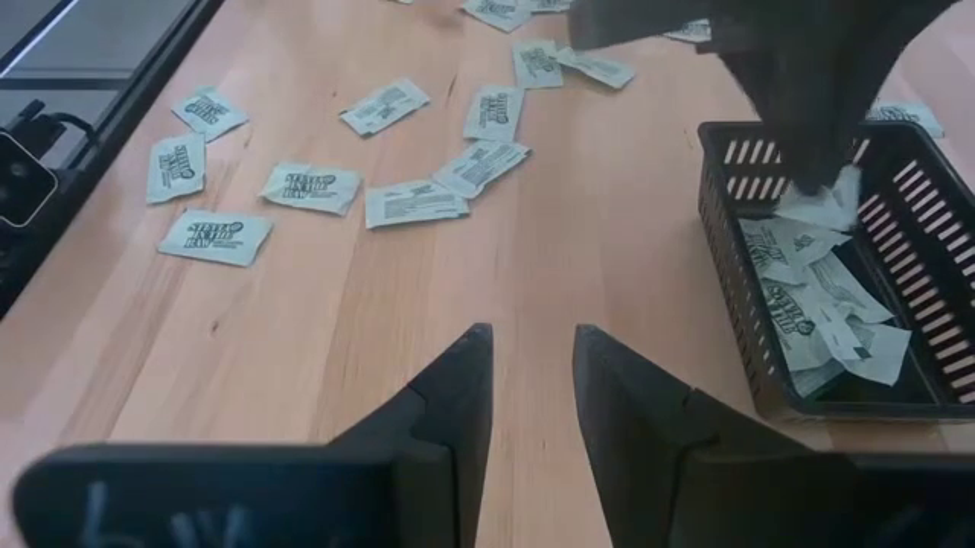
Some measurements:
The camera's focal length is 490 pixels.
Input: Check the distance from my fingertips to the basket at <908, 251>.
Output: Approximately 24.8 centimeters
